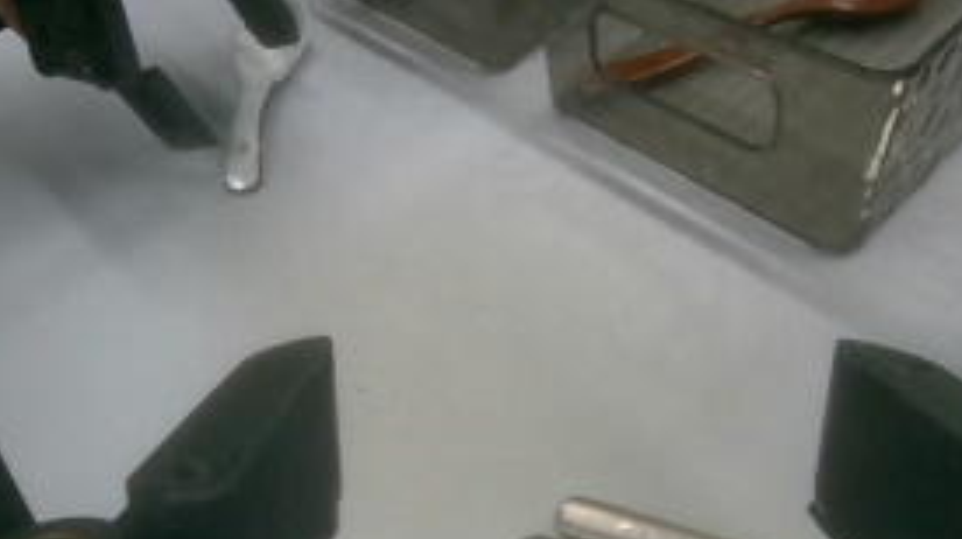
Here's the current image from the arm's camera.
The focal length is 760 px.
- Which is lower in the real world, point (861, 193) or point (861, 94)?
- Point (861, 193).
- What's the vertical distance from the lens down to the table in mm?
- 216 mm.
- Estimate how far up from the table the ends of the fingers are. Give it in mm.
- 121 mm.
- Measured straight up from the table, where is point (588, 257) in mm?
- 0 mm.
